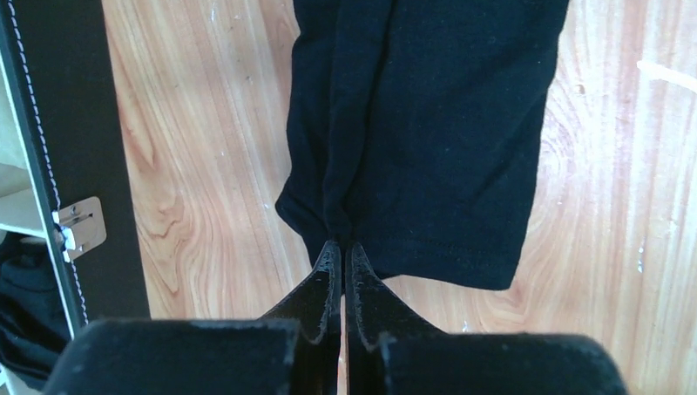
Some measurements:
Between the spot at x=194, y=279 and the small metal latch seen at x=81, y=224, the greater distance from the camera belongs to the spot at x=194, y=279.
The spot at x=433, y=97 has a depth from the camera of 0.156 meters.
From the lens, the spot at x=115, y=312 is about 0.218 meters away.
